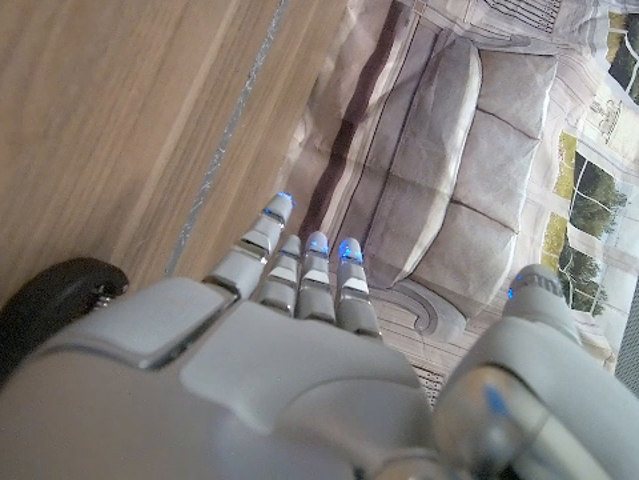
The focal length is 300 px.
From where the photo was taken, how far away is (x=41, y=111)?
13.7cm

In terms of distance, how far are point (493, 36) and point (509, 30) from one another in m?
0.050

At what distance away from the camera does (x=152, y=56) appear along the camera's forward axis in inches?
7.17

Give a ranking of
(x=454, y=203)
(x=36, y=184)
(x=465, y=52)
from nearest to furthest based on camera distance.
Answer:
(x=36, y=184)
(x=454, y=203)
(x=465, y=52)

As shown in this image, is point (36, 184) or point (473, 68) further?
point (473, 68)

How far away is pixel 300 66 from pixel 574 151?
59.6cm

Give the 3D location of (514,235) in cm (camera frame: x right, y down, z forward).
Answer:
(36.4, -0.8, 51.3)

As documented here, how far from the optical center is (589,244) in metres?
0.605

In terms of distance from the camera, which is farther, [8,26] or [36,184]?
[36,184]

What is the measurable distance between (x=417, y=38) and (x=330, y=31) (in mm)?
209

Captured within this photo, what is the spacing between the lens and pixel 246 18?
0.264 metres

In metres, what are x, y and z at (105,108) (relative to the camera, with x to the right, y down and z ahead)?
(-0.108, -0.062, 0.166)

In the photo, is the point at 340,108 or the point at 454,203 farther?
the point at 340,108

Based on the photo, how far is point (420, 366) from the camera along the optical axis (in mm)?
557

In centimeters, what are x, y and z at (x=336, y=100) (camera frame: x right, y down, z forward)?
(3.6, -24.8, 57.9)

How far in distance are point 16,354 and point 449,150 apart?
574mm

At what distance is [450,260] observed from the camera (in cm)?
50.6

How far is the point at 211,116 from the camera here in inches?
10.54

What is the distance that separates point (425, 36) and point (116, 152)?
679 mm

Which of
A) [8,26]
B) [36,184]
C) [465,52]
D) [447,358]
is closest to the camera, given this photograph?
[8,26]

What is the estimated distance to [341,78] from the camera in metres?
0.589

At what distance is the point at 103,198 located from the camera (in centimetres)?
18.6

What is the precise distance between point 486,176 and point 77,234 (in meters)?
0.584
